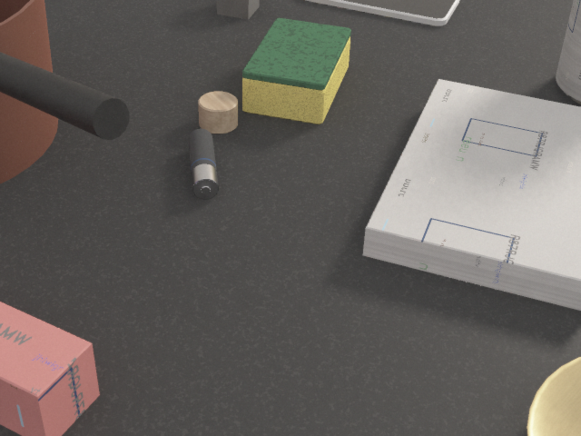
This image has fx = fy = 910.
### what is distance of the cylinder seen at [218, 112] to the camera
[A] 49.1cm
[B] 69.1cm
[B]

### distance the sponge seen at [296, 71] and the cylinder seen at [218, 112]
[A] 10.1cm
[B] 7.1cm
[C] 14.2cm
[D] 20.1cm
[B]

### Estimate the camera's range to the sponge seen at [296, 71].
[A] 126.6cm
[B] 225.6cm
[C] 71.0cm
[D] 402.2cm
[C]

